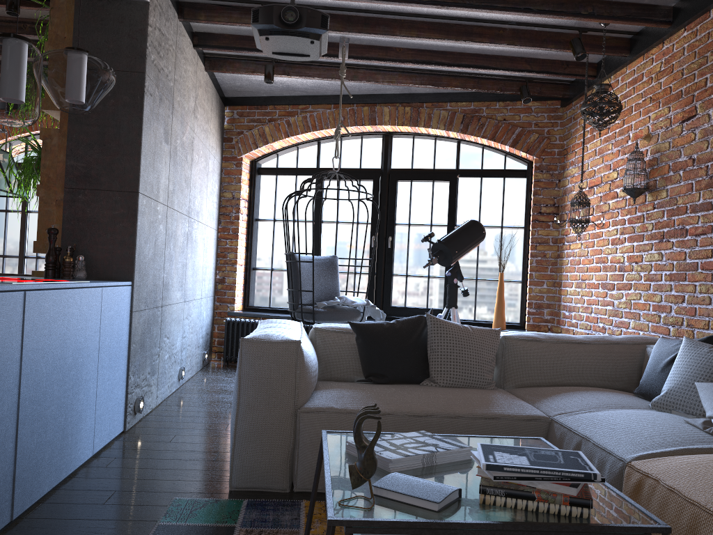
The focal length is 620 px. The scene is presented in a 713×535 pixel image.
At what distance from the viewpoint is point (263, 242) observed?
43.8 m

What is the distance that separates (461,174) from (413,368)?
3373 mm

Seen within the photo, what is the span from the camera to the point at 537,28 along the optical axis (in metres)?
4.31

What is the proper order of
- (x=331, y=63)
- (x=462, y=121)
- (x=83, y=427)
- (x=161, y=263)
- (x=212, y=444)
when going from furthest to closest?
(x=462, y=121) → (x=331, y=63) → (x=161, y=263) → (x=212, y=444) → (x=83, y=427)

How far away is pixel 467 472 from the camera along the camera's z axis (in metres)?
1.69

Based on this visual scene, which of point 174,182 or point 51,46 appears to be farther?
point 174,182

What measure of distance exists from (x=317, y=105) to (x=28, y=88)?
13.2ft

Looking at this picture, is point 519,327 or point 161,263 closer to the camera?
point 161,263

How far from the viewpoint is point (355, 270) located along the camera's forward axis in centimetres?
633

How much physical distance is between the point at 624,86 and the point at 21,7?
423 centimetres

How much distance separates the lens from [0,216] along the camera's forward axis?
3862 centimetres

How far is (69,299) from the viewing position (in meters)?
2.57

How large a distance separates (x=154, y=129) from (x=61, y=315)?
159cm

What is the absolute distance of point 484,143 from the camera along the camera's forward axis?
5.98 metres

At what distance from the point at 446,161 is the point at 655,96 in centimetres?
4030

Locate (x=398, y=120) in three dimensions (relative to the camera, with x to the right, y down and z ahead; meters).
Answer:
(0.41, -1.46, 5.96)

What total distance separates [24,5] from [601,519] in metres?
4.49

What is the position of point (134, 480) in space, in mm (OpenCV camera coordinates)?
(-965, 905, 2677)

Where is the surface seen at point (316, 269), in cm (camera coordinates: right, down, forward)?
(-31, -2, 479)

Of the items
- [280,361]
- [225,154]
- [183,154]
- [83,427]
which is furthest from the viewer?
[225,154]

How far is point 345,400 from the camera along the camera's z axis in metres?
2.76

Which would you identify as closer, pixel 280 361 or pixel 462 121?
pixel 280 361

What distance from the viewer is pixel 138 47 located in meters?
3.46
